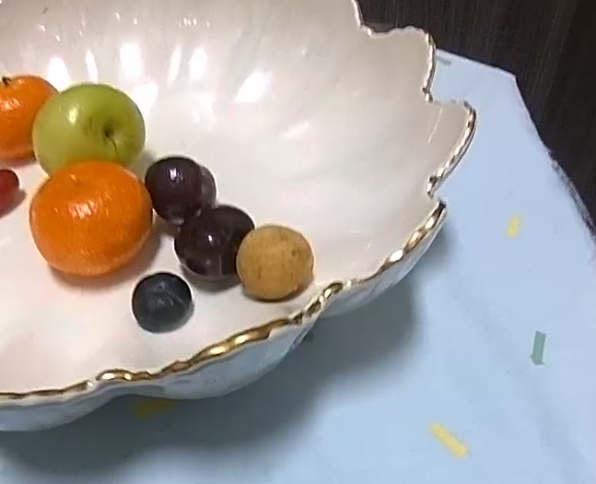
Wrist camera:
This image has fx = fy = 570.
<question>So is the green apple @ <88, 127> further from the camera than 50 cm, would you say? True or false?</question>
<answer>False</answer>
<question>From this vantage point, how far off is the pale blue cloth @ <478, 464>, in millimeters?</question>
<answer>Somewhere near 172 mm.</answer>
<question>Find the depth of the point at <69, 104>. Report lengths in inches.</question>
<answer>That's 8.8 in.</answer>
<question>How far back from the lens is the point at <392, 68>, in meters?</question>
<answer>0.246 m or so.</answer>
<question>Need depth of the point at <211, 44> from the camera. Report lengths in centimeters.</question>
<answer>Around 30.3 cm.</answer>
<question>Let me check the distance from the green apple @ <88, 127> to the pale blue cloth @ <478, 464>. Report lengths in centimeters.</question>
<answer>Roughly 19.3 cm.</answer>
